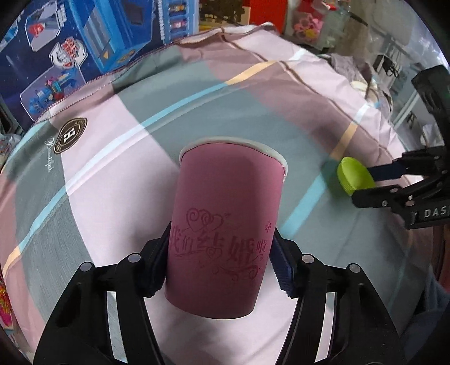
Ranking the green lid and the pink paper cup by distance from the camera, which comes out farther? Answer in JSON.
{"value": "green lid"}
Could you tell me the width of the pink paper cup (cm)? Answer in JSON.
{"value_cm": 5.1}
